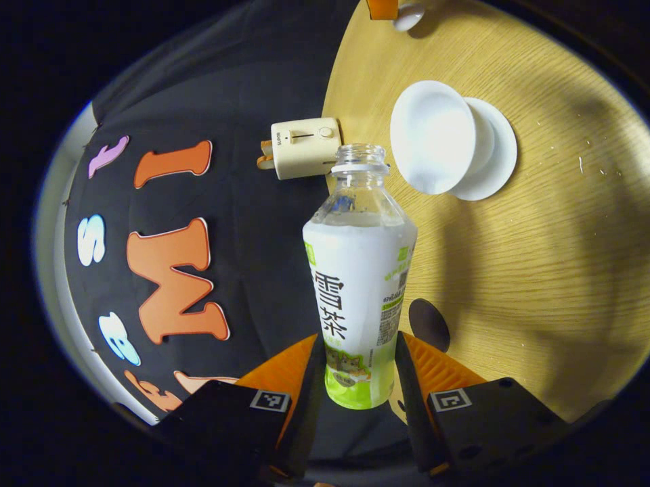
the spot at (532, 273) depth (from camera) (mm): 107
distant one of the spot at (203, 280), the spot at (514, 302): spot at (203, 280)
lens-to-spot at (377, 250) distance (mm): 87
